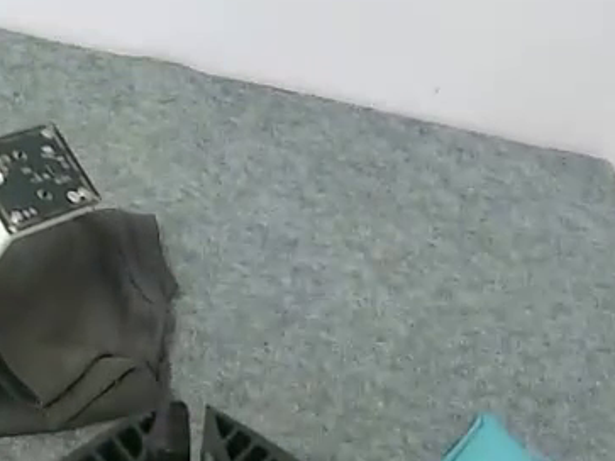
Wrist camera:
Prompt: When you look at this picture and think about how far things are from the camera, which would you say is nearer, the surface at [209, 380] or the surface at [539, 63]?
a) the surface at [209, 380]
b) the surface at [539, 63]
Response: a

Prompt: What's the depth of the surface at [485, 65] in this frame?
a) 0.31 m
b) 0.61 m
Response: b

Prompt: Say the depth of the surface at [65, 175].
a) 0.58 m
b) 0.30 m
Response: b

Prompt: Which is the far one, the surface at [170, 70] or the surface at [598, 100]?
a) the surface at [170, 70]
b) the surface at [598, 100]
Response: b

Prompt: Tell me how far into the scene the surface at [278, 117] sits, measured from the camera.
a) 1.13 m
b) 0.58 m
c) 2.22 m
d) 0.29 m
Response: b

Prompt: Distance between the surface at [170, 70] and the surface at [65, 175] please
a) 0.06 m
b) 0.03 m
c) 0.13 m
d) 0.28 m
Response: d

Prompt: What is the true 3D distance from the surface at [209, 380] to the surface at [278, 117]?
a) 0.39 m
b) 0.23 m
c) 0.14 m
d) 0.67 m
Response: b

